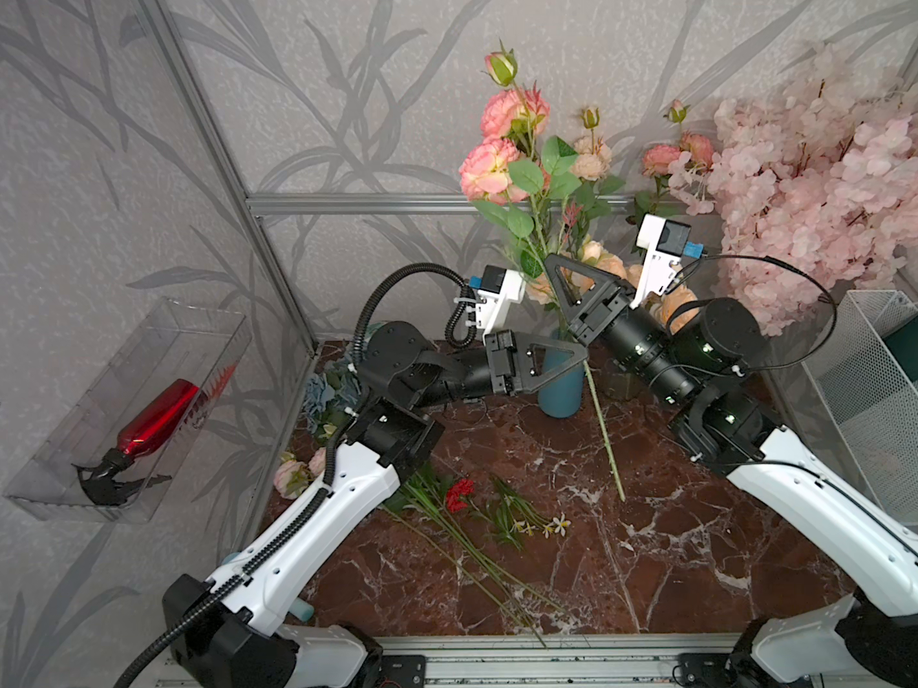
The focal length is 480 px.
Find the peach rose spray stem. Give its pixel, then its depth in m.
(591, 159), 0.807 m
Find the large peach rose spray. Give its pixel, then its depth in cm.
(592, 252), 56.2 cm
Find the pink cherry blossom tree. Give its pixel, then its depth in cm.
(814, 183), 74.1 cm
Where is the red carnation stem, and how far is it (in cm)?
(459, 492), 91.2 cm
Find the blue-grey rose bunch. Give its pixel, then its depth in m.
(337, 387), 1.039 m
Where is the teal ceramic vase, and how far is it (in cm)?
(561, 396), 99.1 cm
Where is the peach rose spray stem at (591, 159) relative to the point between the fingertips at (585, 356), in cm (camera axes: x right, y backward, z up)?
5.2, -28.6, 35.2
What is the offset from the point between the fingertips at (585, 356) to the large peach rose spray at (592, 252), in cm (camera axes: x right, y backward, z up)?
1.4, -4.1, 12.5
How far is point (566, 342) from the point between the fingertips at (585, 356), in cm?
2.8
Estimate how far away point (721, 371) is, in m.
0.43
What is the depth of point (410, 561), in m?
0.88
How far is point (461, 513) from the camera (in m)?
0.94
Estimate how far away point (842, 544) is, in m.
0.43
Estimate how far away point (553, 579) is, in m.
0.85
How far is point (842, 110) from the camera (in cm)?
76.9
